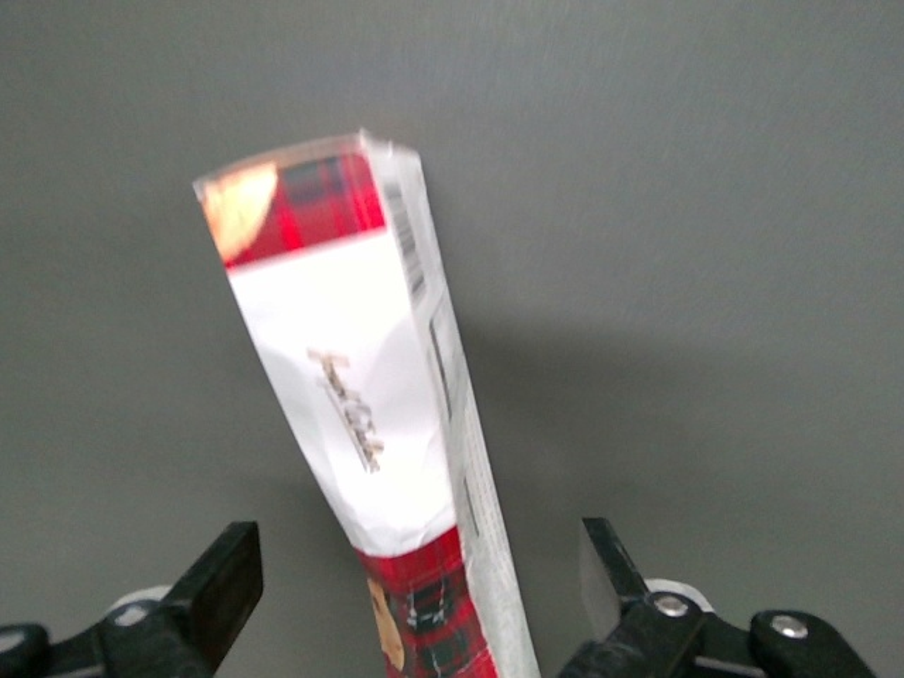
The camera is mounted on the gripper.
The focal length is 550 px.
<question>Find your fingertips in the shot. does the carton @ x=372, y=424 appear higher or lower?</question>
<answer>higher</answer>
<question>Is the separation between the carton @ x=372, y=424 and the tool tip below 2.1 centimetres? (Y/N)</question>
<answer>N</answer>
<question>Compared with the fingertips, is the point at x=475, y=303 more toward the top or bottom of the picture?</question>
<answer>top</answer>
